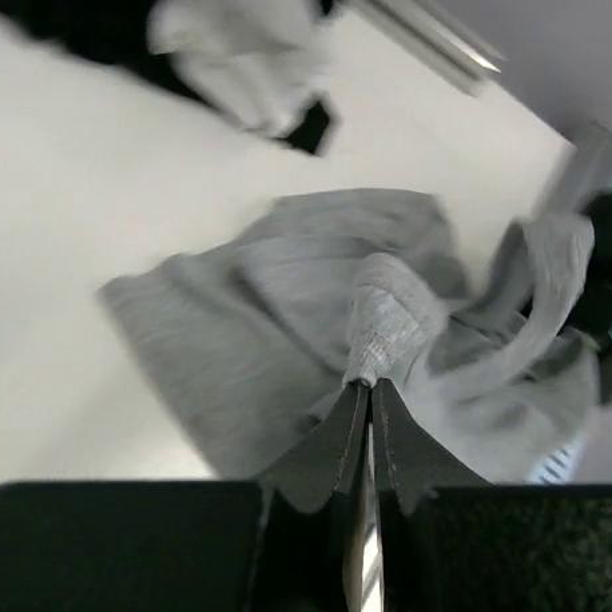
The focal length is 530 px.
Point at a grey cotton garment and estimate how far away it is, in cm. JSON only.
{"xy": [299, 301], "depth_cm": 37.7}
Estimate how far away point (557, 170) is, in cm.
58.0
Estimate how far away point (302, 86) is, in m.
0.453
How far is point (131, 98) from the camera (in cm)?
41.7
